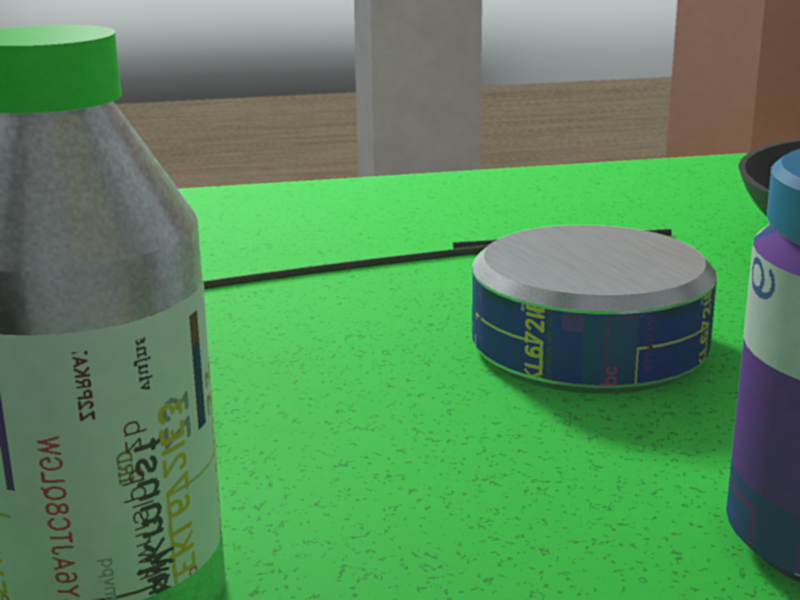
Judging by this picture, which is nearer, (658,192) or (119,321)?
(119,321)

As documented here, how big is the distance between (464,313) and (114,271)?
9.43 inches

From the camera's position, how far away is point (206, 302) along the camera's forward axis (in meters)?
0.466

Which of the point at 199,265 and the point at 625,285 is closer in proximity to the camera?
the point at 199,265

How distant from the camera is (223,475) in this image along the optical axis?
334mm

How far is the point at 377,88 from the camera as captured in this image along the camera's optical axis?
2617 millimetres

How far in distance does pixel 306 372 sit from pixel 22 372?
0.178 meters

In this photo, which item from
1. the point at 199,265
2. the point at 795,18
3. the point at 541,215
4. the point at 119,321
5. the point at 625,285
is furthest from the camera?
the point at 795,18

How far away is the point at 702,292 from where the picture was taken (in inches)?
15.00

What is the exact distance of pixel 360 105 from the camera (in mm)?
2794

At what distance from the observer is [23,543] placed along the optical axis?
244mm

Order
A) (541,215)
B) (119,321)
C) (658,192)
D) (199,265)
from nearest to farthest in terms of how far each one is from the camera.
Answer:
(119,321) < (199,265) < (541,215) < (658,192)

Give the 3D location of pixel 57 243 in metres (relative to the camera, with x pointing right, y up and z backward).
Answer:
(-0.066, 0.011, -0.223)

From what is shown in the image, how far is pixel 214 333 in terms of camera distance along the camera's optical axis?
435 mm

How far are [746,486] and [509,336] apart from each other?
0.118 meters

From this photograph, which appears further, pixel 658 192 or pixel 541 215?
pixel 658 192

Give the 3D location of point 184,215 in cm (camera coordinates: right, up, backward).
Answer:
(-4.6, 1.8, -24.5)

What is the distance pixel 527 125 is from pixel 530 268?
386.7 cm

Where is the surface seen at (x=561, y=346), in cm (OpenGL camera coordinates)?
(5.3, -1.5, -37.5)

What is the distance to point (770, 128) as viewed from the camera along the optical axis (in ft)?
5.734

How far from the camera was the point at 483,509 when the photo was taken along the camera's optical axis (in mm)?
315

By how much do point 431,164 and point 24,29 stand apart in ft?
8.146

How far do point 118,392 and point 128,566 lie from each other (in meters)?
0.041
